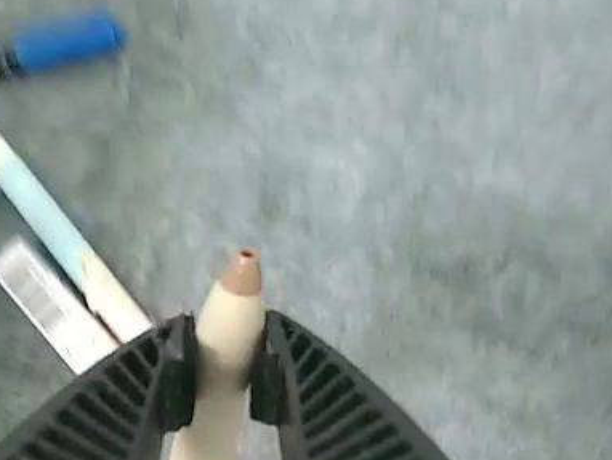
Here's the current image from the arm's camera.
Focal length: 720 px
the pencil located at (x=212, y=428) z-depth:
0.136 meters
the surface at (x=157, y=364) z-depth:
0.118 meters
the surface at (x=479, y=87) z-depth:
0.312 meters
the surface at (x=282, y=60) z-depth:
0.313 meters
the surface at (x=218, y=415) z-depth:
0.135 meters
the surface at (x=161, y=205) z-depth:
0.297 meters
